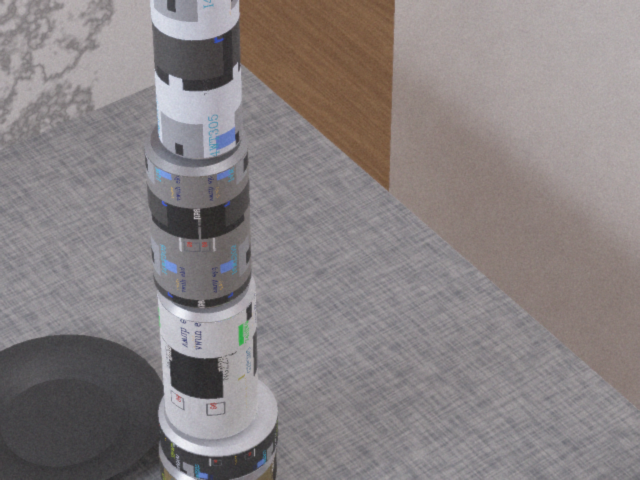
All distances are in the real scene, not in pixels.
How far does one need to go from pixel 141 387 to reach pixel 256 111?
1.185 ft

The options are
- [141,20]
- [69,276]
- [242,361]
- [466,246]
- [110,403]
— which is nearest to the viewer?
[242,361]

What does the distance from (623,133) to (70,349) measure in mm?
531

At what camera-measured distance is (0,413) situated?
1.58 metres

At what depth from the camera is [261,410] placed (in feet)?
4.90

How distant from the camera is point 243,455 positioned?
147.3cm

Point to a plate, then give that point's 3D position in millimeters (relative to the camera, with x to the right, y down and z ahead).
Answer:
(75, 408), at (-184, 127, 1585)

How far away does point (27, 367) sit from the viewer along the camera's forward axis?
1.61 metres

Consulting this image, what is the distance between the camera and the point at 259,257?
67.62 inches

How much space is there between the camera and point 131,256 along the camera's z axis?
171.8 centimetres

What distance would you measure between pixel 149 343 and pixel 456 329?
241 mm

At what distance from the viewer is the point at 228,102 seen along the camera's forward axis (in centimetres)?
129.3

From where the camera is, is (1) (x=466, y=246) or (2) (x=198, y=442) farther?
(1) (x=466, y=246)

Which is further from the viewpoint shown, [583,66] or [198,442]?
[583,66]

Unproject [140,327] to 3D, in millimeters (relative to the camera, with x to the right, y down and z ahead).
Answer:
(-141, 69, 1656)

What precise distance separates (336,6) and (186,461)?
1964 millimetres

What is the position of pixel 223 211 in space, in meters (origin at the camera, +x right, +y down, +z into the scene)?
(-0.061, -0.018, 1.338)

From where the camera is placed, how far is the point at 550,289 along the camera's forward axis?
2.03 metres
